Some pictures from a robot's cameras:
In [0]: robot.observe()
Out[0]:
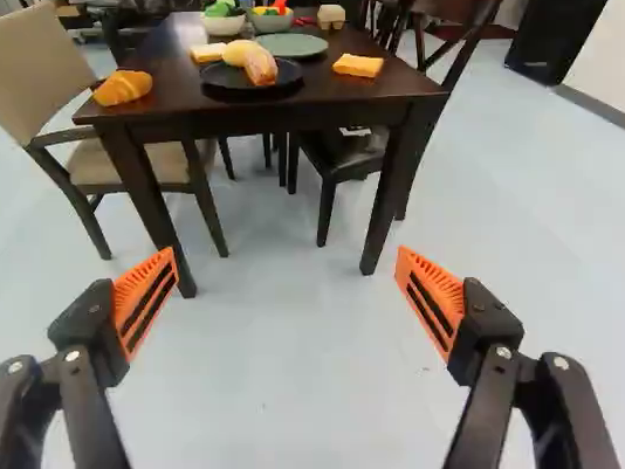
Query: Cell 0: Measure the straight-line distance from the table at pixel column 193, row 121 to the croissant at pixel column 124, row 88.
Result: 151 mm
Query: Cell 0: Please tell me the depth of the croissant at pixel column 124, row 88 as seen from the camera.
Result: 570 mm
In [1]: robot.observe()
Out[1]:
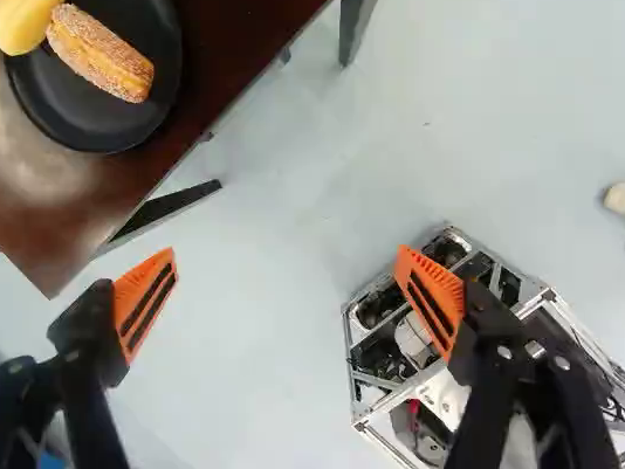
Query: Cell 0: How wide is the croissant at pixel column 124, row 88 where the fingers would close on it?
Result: 69 mm
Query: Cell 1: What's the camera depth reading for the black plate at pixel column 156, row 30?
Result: 344 mm
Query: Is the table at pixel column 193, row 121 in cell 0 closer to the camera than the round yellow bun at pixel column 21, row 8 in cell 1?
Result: No
